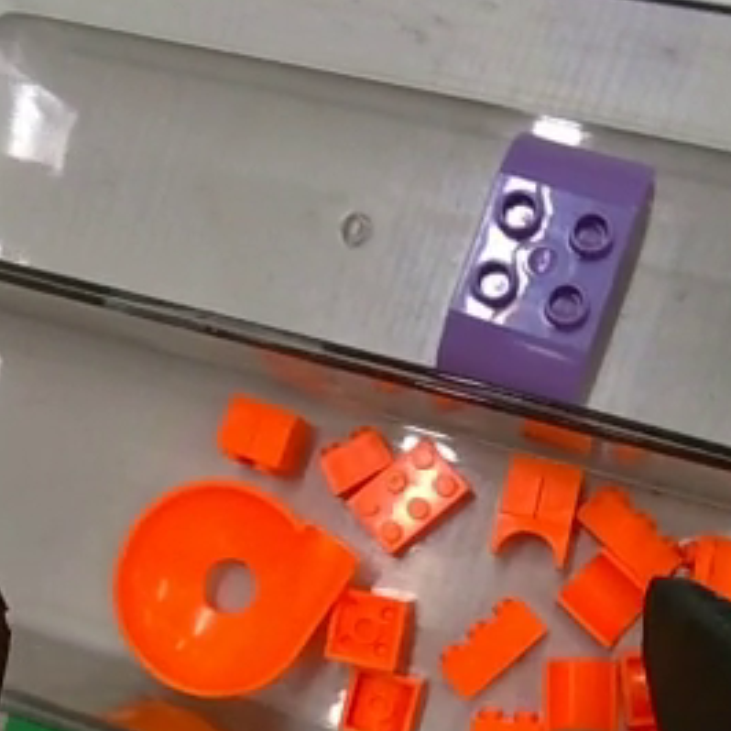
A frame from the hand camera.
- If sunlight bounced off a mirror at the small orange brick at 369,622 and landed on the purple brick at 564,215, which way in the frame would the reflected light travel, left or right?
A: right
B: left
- A
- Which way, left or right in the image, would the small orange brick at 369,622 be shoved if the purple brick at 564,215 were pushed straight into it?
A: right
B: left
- B
